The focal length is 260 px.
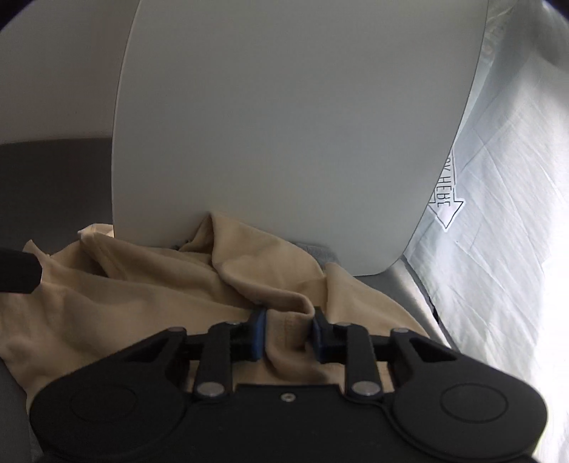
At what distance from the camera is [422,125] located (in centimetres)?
27.9

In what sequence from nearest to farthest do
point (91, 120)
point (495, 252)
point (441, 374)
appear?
point (441, 374)
point (91, 120)
point (495, 252)

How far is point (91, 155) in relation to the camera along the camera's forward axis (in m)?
0.227

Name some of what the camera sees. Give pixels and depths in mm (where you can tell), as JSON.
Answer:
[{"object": "tan garment", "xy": [142, 295]}, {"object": "printed arrow label", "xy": [446, 204], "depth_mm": 348}]

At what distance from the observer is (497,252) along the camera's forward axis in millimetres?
291

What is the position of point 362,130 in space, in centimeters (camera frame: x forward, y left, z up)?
(25.6, -7.7, 12.5)

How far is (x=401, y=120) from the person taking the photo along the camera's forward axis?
26.5 centimetres

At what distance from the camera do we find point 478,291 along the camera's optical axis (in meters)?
0.317

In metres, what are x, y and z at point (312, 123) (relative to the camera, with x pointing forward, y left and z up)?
(0.233, -0.021, 0.118)

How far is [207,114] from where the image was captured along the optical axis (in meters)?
0.190

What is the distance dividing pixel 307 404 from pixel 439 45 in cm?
37.5

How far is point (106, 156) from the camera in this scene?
0.237m

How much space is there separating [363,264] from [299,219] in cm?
14.4

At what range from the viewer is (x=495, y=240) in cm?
29.3

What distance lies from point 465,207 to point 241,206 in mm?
312

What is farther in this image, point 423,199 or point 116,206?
point 423,199

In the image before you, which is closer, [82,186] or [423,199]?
[82,186]

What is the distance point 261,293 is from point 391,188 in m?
0.245
